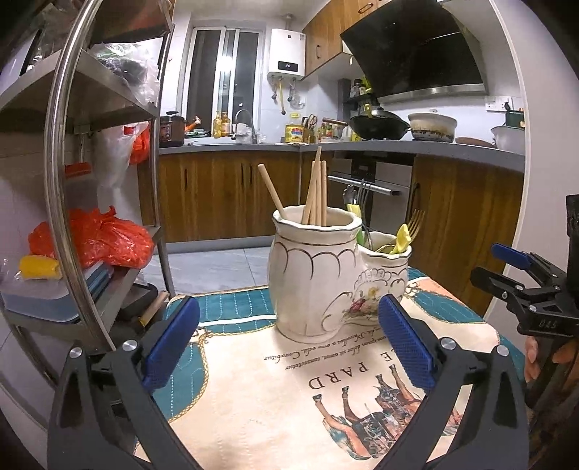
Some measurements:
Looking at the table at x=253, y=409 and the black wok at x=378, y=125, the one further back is the black wok.
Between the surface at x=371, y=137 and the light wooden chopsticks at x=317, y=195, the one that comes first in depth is the light wooden chopsticks at x=317, y=195.
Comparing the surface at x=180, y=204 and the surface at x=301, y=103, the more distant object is the surface at x=301, y=103.
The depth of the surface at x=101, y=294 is 12.3 inches.
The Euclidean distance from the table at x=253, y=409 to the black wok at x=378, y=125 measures 50.4 inches.
